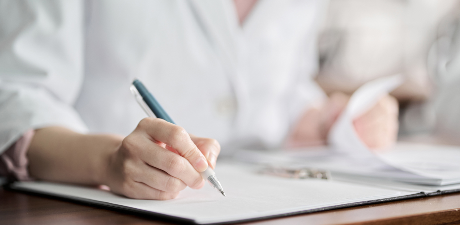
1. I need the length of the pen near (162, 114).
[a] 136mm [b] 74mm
[a] 136mm
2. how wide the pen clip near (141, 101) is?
5mm.
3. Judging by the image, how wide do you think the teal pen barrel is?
9mm.
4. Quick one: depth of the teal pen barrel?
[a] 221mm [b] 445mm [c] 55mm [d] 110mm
[b] 445mm
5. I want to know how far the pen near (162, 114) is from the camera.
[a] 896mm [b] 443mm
[b] 443mm
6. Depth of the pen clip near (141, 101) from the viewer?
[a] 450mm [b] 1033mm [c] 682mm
[a] 450mm
